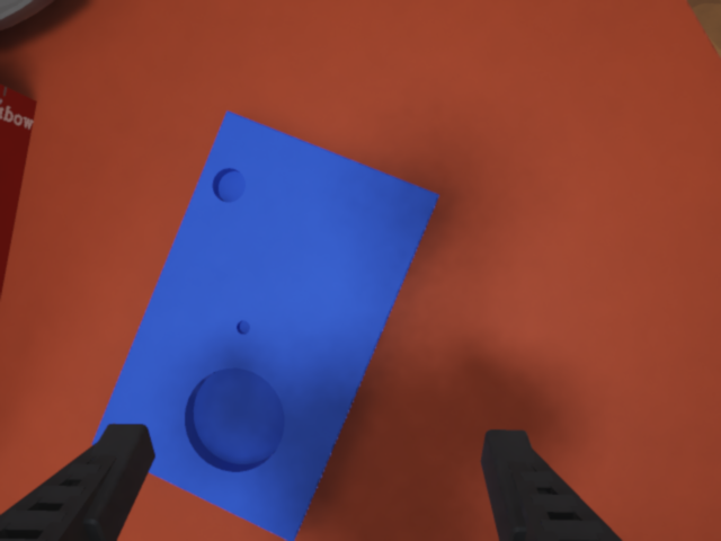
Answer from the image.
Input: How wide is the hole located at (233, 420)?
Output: 0.036 m.
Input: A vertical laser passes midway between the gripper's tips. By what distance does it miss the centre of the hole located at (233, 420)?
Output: 0.044 m.
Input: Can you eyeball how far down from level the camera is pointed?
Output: 84 degrees.
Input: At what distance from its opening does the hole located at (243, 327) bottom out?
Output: 0.003 m.
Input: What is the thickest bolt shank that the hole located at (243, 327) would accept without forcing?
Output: 0.005 m.
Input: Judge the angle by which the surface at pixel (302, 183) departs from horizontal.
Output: 0 degrees.
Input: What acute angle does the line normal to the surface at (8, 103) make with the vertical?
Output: 90 degrees.
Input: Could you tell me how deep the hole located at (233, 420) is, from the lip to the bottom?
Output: 0.007 m.
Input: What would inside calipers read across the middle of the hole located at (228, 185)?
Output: 0.012 m.
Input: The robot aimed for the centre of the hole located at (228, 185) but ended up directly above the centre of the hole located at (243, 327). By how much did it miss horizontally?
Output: 0.050 m.
